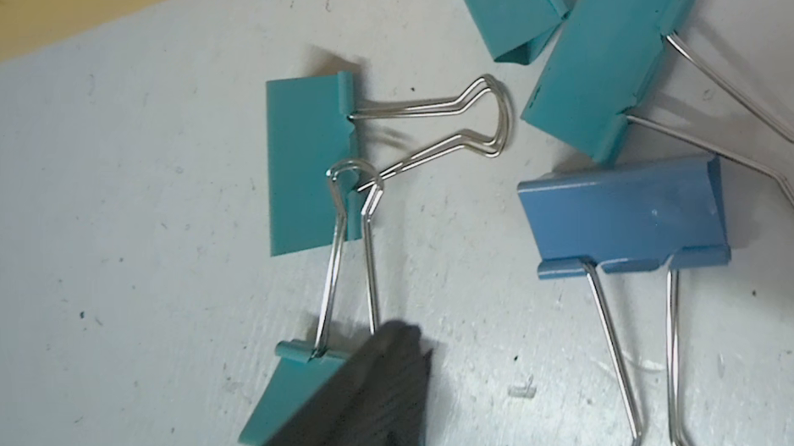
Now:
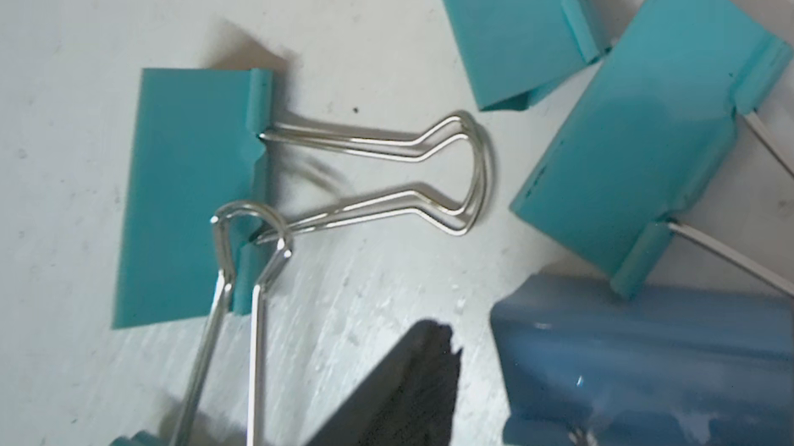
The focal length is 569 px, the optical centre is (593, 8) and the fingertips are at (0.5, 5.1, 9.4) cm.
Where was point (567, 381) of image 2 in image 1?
[575, 227]
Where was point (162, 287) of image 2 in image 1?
[299, 227]
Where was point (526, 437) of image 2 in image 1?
[553, 271]
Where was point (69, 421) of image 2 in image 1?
[241, 348]
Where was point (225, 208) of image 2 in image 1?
[335, 166]
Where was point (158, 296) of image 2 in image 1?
[297, 234]
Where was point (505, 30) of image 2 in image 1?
[506, 9]
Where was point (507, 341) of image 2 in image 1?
[531, 210]
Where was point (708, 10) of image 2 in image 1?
out of view
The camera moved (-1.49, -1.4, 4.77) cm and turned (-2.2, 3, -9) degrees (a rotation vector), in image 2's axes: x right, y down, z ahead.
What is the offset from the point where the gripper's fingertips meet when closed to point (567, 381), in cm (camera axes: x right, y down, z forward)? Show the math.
Same point in image 1: (575, 227)
Lens distortion: small
Without the rotation = (575, 227) rotated by (2.2, -3, 9) degrees = (514, 196)
Parallax in y = 196 - 381 = -185 px
Pixels from centre = 196 - 8 = 188 px
Depth = (focal length · move down - pixels from centre · move ahead) / parallax = (569 · (-1.4) - 188 · 4.77) / (-185) = (-796.6 - 896.76) / (-185) = -1693.36 / (-185) = 9.2 cm
Right of the camera ≈ -0.4 cm
Down from the camera ≈ 5.6 cm
From the fingertips = (right, down, depth) - fingertips = (-0.4, 5.6, 9.2) - (0.5, 5.1, 9.4) = (-0.9, 0.5, -0.2) cm
Between the fingers? yes
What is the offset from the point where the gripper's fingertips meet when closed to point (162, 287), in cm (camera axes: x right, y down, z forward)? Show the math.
Same point in image 1: (299, 227)
Lens distortion: small
Without the rotation = (299, 227) rotated by (2.2, -3, 9) degrees = (234, 157)
Parallax in y = 157 - 287 = -130 px
Pixels from centre = 157 - 8 = 149 px
Depth = (focal length · move down - pixels from centre · move ahead) / parallax = (569 · (-1.4) - 149 · 4.77) / (-130) = (-796.6 - 710.73) / (-130) = -1507.33 / (-130) = 11.6 cm
Right of the camera ≈ -8.9 cm
Down from the camera ≈ 5.3 cm
From the fingertips = (right, down, depth) - fingertips = (-8.9, 5.3, 11.6) - (0.5, 5.1, 9.4) = (-9.4, 0.2, 2.2) cm
Between the fingers? no
